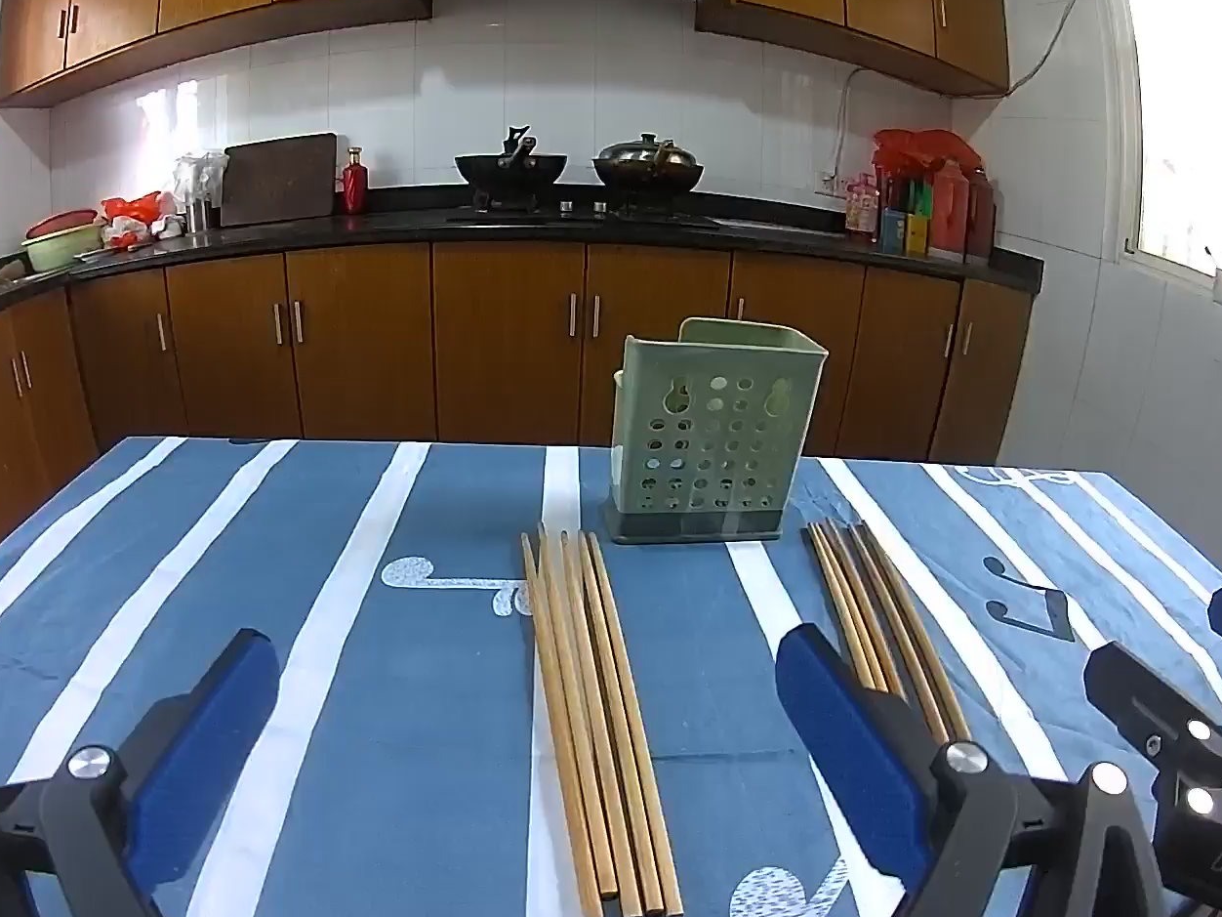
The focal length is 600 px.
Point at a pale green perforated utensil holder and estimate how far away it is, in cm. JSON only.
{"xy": [714, 406], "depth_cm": 36.8}
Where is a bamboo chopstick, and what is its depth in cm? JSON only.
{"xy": [590, 899], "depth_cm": 18.2}
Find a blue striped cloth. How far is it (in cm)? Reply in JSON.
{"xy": [378, 896], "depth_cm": 18.3}
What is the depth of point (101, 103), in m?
1.58
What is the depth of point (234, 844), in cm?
19.4
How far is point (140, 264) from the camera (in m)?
1.36
